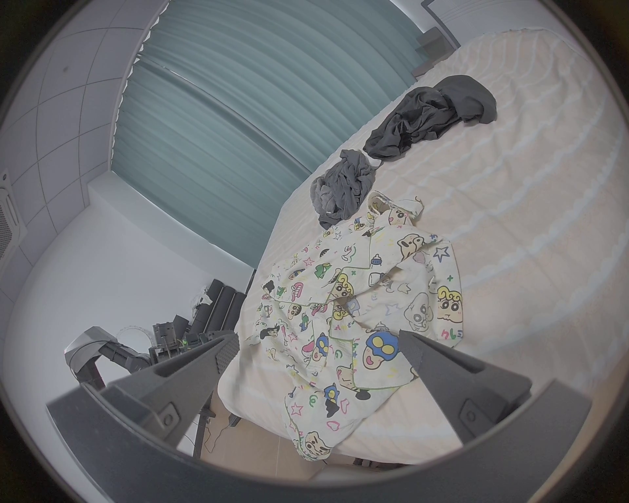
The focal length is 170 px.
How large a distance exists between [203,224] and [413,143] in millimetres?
2419

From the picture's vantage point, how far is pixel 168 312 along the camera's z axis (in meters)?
1.63

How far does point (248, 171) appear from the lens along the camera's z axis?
155.4cm

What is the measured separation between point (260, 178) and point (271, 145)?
359 mm

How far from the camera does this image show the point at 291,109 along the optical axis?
1.15 meters

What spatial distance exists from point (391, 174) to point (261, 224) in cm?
182.4

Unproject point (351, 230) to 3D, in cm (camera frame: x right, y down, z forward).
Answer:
(9.2, -5.3, 40.8)

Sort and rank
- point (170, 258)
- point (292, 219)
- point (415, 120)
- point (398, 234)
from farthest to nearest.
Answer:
point (170, 258), point (292, 219), point (415, 120), point (398, 234)

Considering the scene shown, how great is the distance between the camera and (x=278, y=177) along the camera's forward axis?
1590 mm

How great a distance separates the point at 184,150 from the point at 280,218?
4.595 feet

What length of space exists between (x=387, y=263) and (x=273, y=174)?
1627mm

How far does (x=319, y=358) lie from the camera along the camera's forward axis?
0.835 ft

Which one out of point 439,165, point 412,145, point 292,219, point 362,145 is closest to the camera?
point 439,165

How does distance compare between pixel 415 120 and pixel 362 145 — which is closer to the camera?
pixel 415 120

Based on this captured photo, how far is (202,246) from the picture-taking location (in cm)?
210.4

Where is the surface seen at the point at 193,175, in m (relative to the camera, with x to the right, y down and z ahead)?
(-1.352, -0.863, 1.557)

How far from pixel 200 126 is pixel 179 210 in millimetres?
1179

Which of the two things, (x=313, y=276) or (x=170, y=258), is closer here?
(x=313, y=276)

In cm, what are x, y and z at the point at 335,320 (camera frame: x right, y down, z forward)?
(3.4, 11.1, 26.2)

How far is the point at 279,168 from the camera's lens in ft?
5.00

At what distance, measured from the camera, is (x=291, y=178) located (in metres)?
1.59

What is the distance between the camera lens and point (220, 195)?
1.75m

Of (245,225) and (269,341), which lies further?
(245,225)
